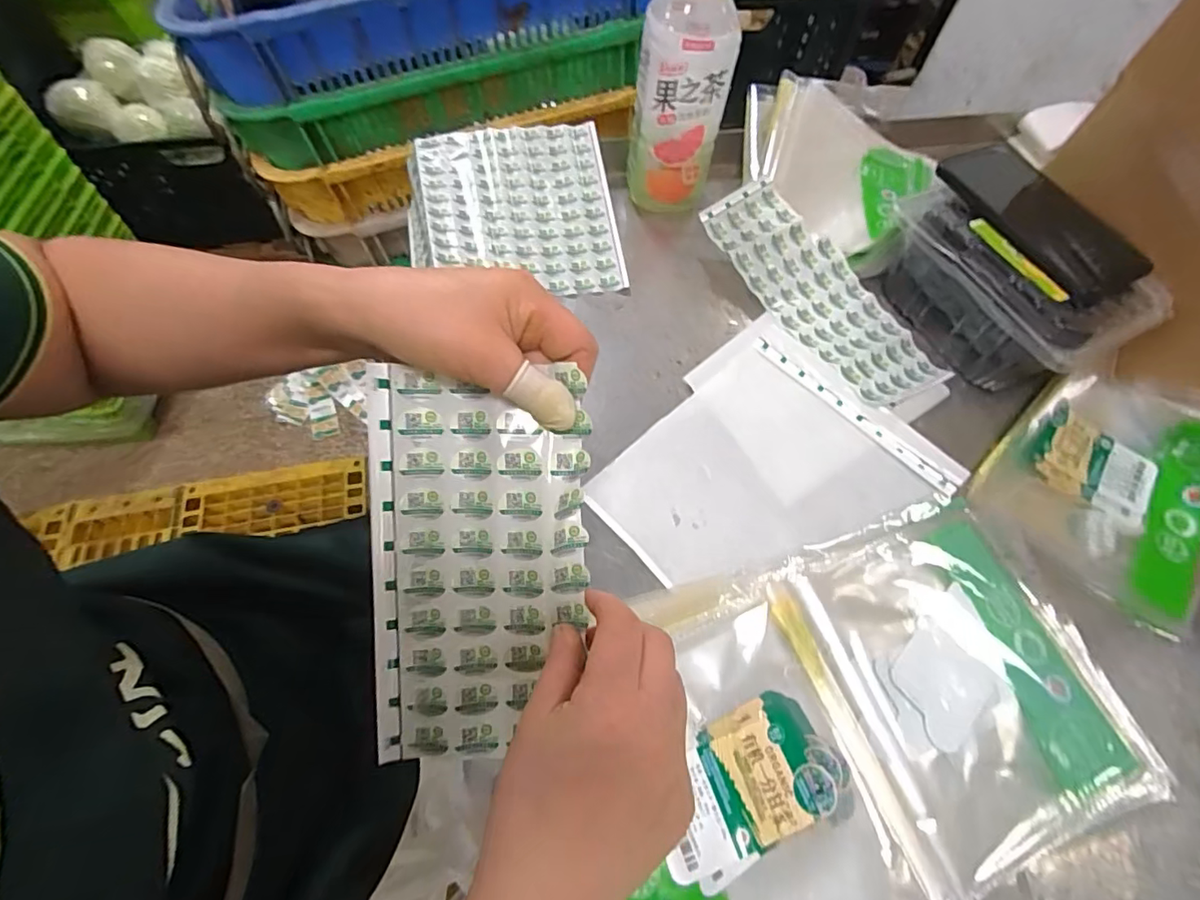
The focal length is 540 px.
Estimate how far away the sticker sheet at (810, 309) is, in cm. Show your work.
Edges: (727, 197), (909, 399)
True size: about 26.4 cm
Size in the image = sqrt((909 - 727)^2 + (399 - 197)^2) = 272 px
Depth = focal length * true size / size in the image = 540 * 26.4 / 272 = 52.4 cm
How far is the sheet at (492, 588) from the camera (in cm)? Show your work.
Edges: (475, 388), (472, 757)
True size: about 19.4 cm
Size in the image = sqrt((475 - 472)^2 + (757 - 388)^2) = 369 px
Depth = focal length * true size / size in the image = 540 * 19.4 / 369 = 28.4 cm
